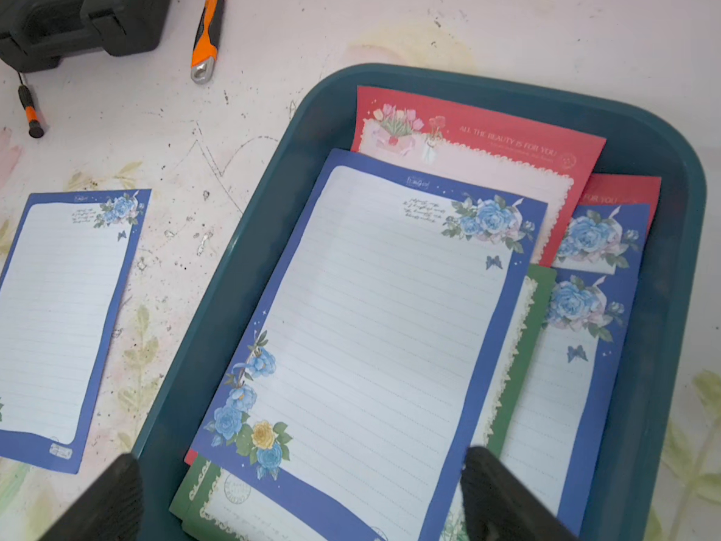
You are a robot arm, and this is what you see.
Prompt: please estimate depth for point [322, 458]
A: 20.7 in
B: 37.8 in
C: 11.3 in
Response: C

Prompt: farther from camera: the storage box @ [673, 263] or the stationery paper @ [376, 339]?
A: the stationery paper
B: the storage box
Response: A

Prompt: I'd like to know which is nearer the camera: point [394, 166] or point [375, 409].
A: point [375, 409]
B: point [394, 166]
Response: A

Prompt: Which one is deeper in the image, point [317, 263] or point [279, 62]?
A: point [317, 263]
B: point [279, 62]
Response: B

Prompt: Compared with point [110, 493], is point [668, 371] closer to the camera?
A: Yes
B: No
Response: B

